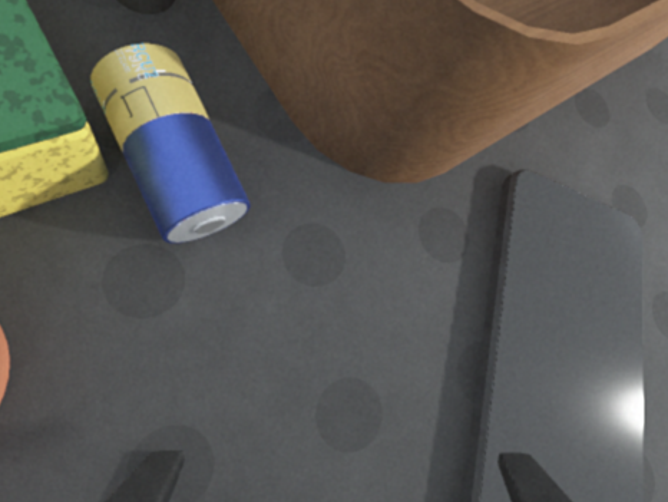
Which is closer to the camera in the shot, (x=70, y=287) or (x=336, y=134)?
(x=70, y=287)

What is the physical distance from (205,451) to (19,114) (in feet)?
0.310

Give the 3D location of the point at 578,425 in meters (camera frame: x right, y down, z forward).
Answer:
(0.086, 0.062, 0.149)

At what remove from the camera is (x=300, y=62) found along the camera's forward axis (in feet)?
0.437

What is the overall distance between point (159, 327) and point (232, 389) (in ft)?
0.091

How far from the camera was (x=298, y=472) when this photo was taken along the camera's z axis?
0.126 meters

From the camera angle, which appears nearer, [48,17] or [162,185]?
[162,185]

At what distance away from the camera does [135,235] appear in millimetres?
130

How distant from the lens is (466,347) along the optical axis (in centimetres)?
15.4

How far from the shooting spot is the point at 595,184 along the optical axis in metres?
0.196

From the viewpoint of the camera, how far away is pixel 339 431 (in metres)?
0.133

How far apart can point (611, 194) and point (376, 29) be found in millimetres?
155

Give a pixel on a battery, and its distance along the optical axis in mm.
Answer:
[168,142], 114 mm

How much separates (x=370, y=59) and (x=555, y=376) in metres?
0.124

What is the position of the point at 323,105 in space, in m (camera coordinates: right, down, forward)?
(-0.003, -0.046, 0.137)

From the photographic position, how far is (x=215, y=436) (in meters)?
0.122

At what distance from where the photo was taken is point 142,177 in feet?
0.381
